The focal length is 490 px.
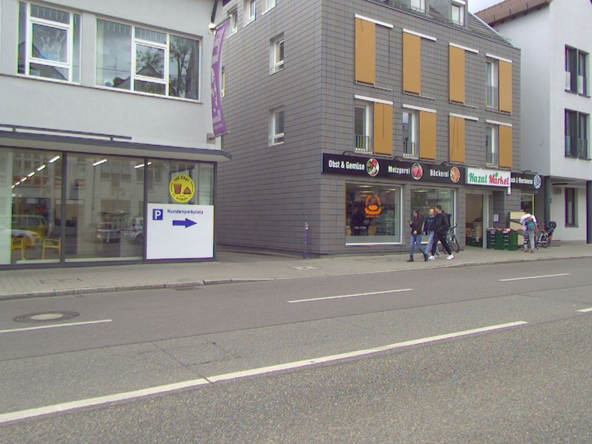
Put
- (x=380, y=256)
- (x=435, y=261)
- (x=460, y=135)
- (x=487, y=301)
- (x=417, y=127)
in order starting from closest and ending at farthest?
(x=487, y=301)
(x=435, y=261)
(x=380, y=256)
(x=417, y=127)
(x=460, y=135)

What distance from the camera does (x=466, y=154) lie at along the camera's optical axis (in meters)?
21.3

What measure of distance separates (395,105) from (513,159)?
7744 millimetres

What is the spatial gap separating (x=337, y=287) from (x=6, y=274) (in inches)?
280

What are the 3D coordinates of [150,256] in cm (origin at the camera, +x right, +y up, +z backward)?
(-415, -95, -1359)

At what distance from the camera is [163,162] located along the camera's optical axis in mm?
16526

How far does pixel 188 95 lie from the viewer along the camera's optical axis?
14.3m

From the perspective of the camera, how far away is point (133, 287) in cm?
932

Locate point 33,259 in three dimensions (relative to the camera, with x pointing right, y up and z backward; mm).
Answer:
(-6603, -924, -11796)

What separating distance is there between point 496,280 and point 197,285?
6.37m

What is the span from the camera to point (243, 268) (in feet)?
41.3

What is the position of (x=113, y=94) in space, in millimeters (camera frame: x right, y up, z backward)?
(-4946, 3328, -12752)

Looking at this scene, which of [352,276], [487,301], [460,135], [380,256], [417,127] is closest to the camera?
[487,301]

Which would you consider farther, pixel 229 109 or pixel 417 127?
pixel 229 109

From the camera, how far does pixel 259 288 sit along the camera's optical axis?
9.55 meters

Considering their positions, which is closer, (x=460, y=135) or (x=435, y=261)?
(x=435, y=261)

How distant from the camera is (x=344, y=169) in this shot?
686 inches

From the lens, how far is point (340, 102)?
17159mm

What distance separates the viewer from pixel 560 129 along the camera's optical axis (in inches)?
1018

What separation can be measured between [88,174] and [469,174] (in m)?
15.3

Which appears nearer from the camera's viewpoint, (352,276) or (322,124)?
(352,276)

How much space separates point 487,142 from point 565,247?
5.33 meters

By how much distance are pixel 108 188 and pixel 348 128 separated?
28.9ft
